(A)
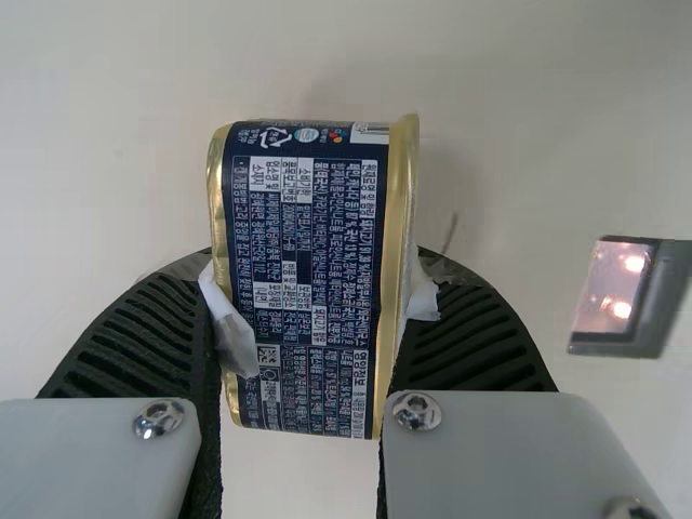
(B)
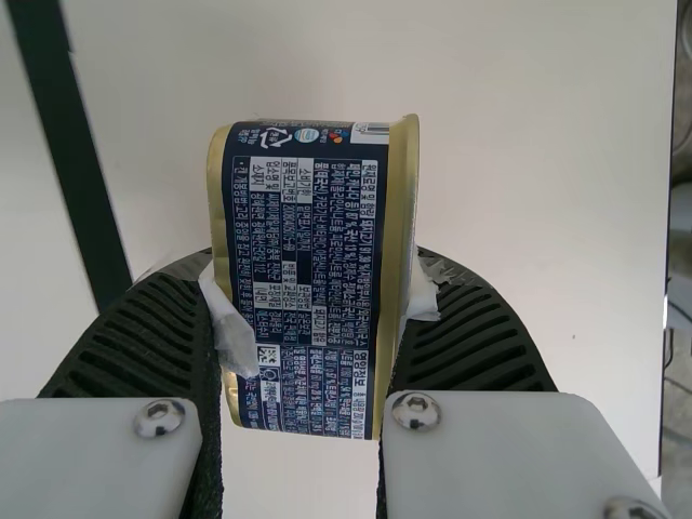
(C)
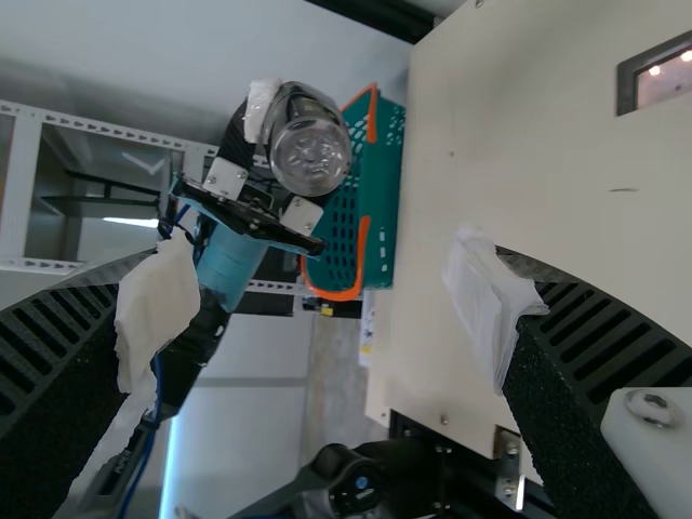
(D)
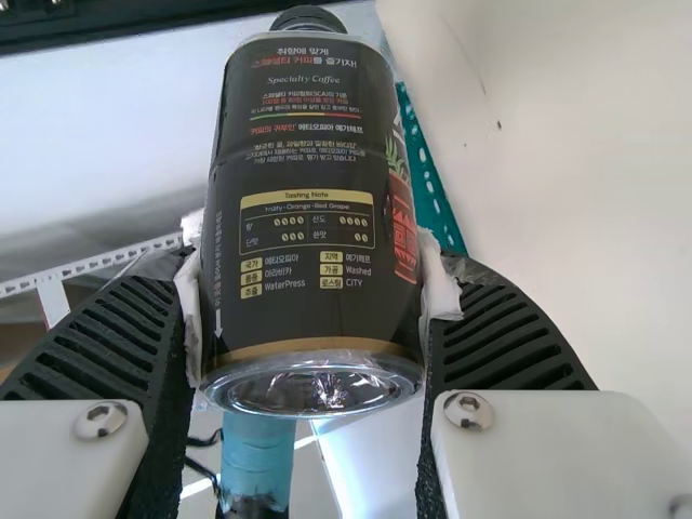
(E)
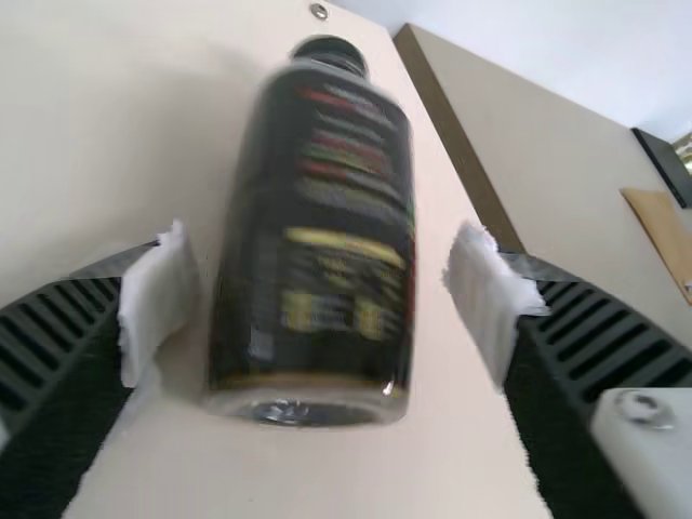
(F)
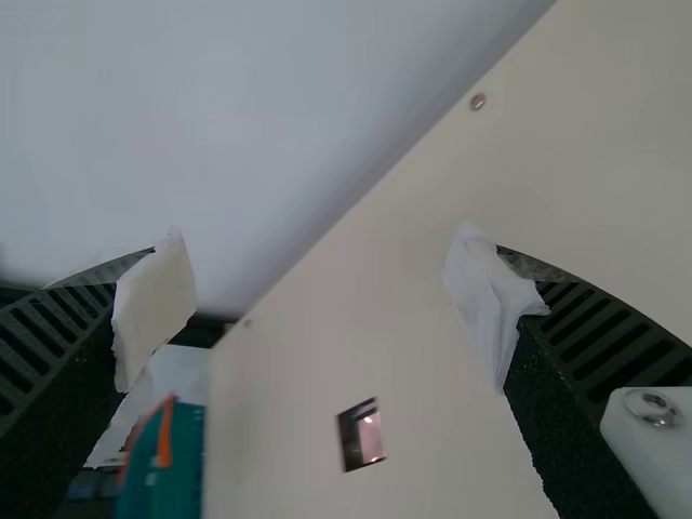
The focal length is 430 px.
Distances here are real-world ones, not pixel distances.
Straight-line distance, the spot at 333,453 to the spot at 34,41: 16.9 inches.
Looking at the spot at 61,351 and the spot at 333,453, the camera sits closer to the spot at 61,351.
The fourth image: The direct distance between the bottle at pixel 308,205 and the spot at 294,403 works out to 2.1 inches.
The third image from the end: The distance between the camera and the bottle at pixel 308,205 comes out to 3.8 inches.
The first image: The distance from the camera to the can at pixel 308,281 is 3.8 inches.
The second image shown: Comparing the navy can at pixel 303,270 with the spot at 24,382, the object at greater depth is the spot at 24,382.
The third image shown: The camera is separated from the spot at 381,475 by 20.1 inches.
